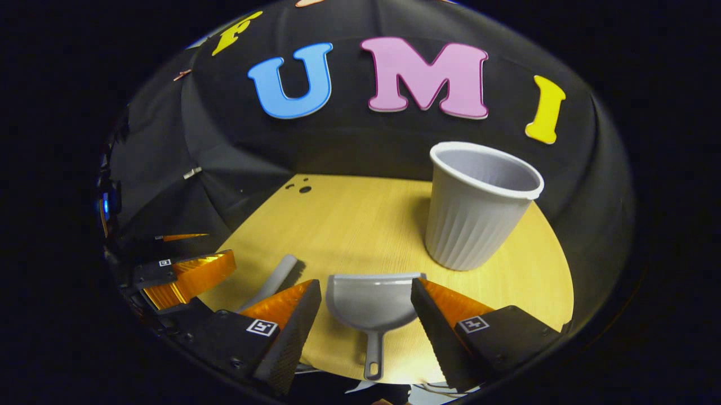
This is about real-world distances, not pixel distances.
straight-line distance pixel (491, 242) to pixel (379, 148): 53.2 centimeters
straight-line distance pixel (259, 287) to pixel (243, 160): 71.4 centimeters
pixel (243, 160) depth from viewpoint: 73.5 centimeters
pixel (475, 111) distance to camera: 41.8 centimeters
